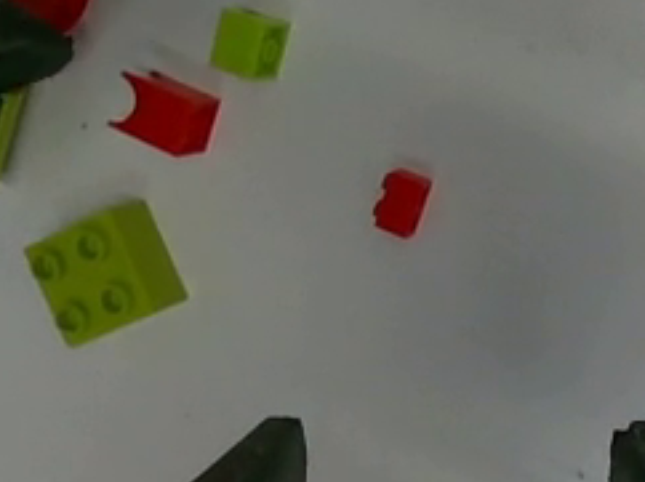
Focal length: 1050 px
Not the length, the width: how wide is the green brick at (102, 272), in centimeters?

roughly 3.5 cm

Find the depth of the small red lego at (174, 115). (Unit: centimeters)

roughly 27.9 cm

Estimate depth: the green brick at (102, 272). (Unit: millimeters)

roughly 288 mm

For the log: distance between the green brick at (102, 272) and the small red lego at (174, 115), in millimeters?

roughly 48 mm

